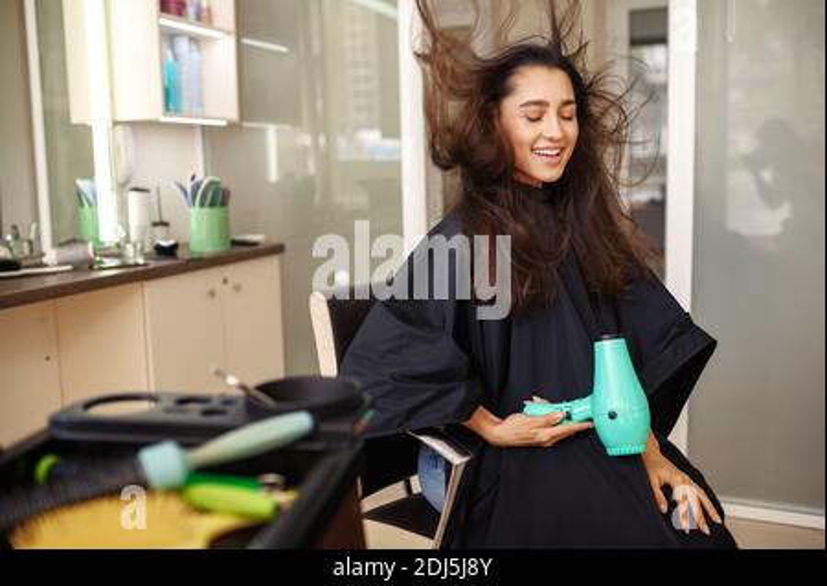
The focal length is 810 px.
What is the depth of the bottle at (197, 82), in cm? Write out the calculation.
Opposite edges: (194, 39), (197, 116)
Real span ≈ 30.7 cm
Span in pixels = √((197 − 194)² + (116 − 39)²) = 77 px
Distance from the camera = focal length × real span / span in pixels = 810 × 30.7 / 77 = 322.9 cm
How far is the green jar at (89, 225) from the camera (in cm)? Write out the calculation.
Opposite edges: (87, 207), (90, 242)
Real span ≈ 12.8 cm
Span in pixels = √((90 − 87)² + (242 − 207)²) = 35 px
Distance from the camera = focal length × real span / span in pixels = 810 × 12.8 / 35 = 296.2 cm
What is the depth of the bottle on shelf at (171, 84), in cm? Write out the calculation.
Opposite edges: (169, 45), (173, 114)
Real span ≈ 26.4 cm
Span in pixels = √((173 − 169)² + (114 − 45)²) = 69 px
Distance from the camera = focal length × real span / span in pixels = 810 × 26.4 / 69 = 309.9 cm
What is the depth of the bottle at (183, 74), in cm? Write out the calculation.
Opposite edges: (180, 35), (183, 114)
Real span ≈ 30.8 cm
Span in pixels = √((183 − 180)² + (114 − 35)²) = 79 px
Distance from the camera = focal length × real span / span in pixels = 810 × 30.8 / 79 = 315.8 cm
